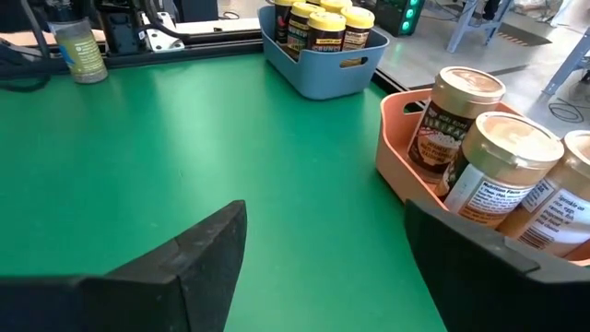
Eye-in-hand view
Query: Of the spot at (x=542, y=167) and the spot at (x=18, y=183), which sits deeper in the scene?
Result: spot at (x=18, y=183)
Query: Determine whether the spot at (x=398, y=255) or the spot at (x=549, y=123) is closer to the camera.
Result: spot at (x=398, y=255)
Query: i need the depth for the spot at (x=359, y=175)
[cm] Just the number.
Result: 34.0
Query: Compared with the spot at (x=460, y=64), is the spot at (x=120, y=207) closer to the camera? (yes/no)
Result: Yes.
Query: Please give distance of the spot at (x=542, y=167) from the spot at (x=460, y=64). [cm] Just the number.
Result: 327.2
